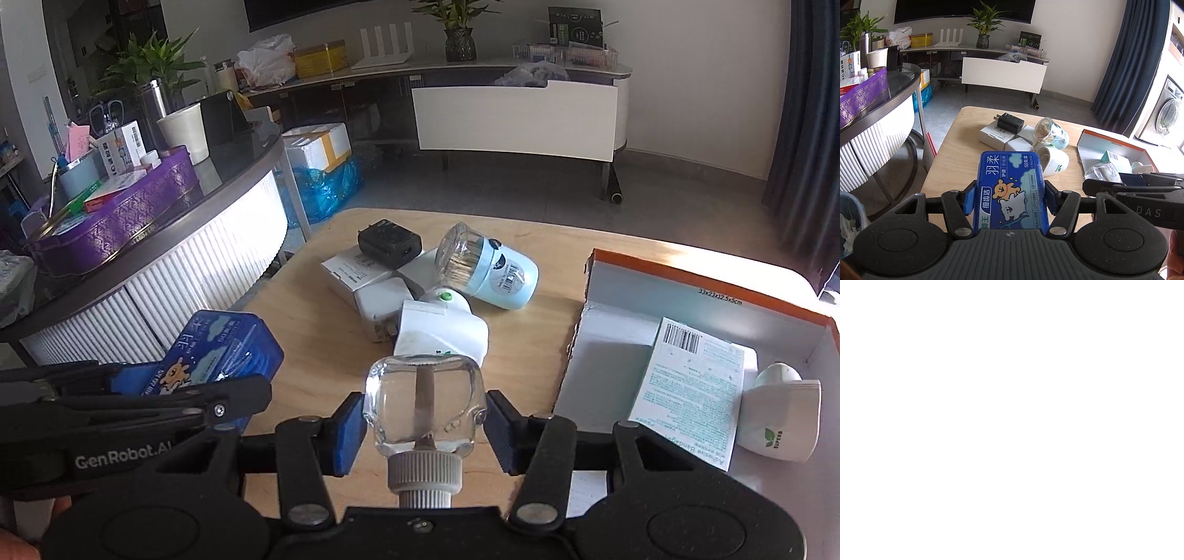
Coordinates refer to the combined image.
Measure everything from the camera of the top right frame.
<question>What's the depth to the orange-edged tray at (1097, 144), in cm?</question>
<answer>Around 35.5 cm.</answer>
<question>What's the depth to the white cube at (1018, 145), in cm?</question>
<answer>Around 29.0 cm.</answer>
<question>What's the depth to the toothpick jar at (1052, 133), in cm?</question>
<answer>Around 29.4 cm.</answer>
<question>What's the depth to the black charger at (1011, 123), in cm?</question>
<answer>Around 31.1 cm.</answer>
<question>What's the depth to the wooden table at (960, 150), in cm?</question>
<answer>Around 29.1 cm.</answer>
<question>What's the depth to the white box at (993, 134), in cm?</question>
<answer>Around 30.2 cm.</answer>
